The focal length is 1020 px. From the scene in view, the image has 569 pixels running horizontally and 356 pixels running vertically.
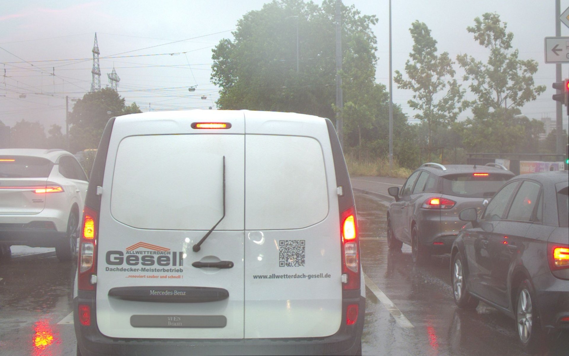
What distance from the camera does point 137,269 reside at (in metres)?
5.83

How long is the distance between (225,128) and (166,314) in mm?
1101

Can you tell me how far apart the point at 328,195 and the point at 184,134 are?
898 millimetres

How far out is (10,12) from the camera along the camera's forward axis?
1411cm

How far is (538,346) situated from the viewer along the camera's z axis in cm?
731

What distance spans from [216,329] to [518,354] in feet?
9.49

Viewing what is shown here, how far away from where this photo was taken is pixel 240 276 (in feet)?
19.0

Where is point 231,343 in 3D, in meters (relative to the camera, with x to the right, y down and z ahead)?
(-0.29, 0.95, 5.73)

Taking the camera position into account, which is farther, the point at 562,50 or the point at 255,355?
the point at 562,50

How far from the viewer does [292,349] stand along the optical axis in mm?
5794

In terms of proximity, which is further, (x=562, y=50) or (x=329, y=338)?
(x=562, y=50)

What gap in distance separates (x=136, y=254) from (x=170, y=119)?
31.3 inches

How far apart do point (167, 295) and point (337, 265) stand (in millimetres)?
988

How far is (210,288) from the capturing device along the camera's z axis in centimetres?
574

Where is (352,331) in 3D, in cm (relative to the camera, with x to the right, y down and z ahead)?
(39, 87, 565)

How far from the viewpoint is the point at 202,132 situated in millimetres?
5816

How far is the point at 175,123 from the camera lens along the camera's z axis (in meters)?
5.86

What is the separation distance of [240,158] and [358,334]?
1.21m

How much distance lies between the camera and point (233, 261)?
227 inches

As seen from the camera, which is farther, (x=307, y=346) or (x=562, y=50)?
(x=562, y=50)

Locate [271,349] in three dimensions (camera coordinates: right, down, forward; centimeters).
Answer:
(-7, 98, 573)
